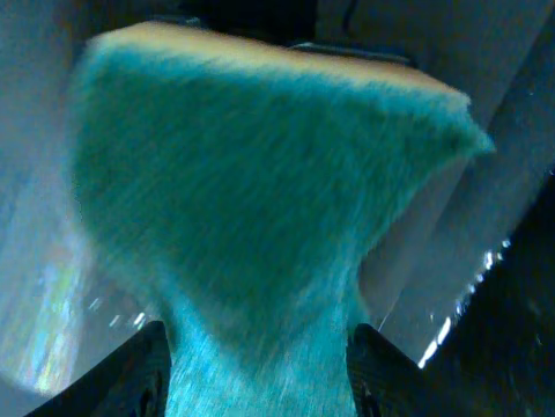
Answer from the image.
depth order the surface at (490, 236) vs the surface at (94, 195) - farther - the surface at (490, 236)
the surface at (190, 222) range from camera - 69mm
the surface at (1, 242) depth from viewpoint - 104mm
